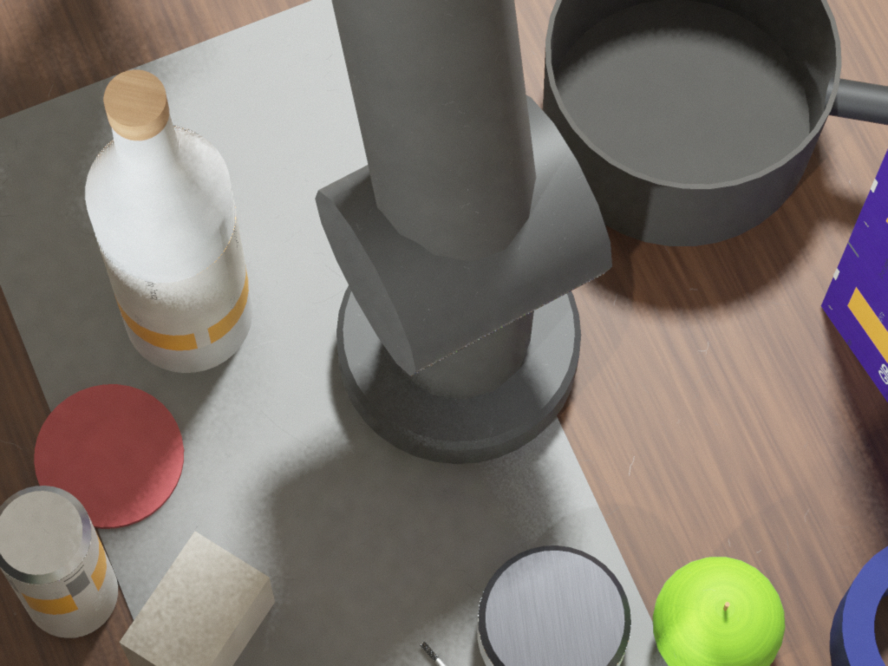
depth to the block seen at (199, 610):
140cm
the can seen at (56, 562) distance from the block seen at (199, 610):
10cm
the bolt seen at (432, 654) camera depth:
145cm
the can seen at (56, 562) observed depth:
134cm
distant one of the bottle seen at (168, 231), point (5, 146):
point (5, 146)
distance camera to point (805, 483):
149cm
